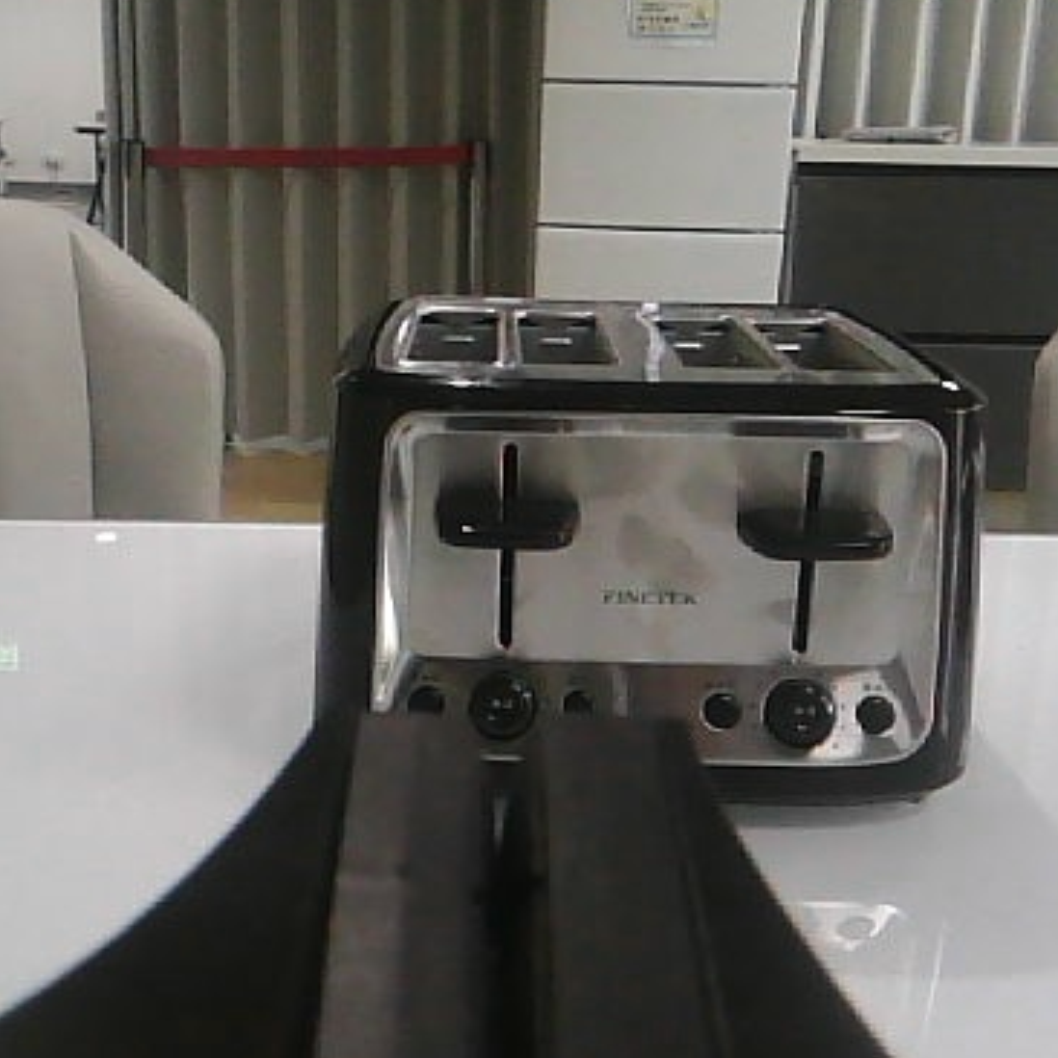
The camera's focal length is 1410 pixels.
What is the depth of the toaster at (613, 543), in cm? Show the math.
Actual size ≈ 25.0 cm
Edges: (325, 527), (974, 565)
Size in the image = sqrt((974 - 325)^2 + (565 - 527)^2) = 650 px
Distance from the camera = focal length * actual size / size in the image = 1410 * 25.0 / 650 = 54.2 cm
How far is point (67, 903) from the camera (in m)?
0.501
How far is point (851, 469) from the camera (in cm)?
53.3
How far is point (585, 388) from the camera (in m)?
0.530
